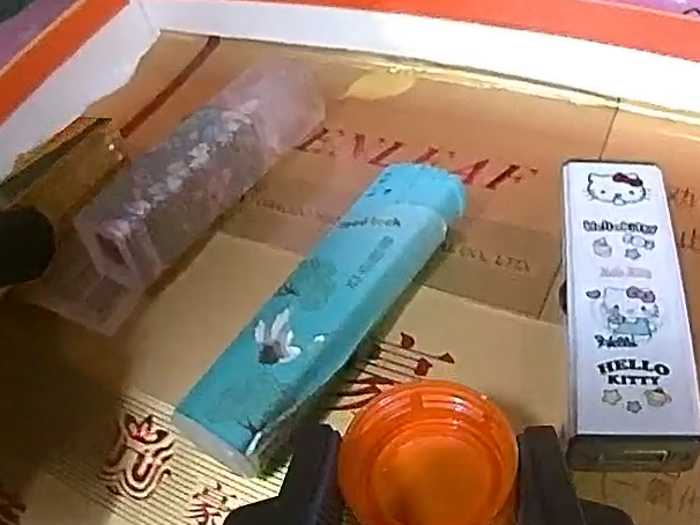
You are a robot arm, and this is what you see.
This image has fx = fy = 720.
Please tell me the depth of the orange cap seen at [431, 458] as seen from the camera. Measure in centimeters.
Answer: 12.0 centimeters.
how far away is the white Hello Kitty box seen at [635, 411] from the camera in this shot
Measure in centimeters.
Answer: 12.1 centimeters.
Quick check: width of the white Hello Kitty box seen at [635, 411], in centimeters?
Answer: 2.4 centimeters.
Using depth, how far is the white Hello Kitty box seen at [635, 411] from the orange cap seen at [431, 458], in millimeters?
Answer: 37 millimeters.
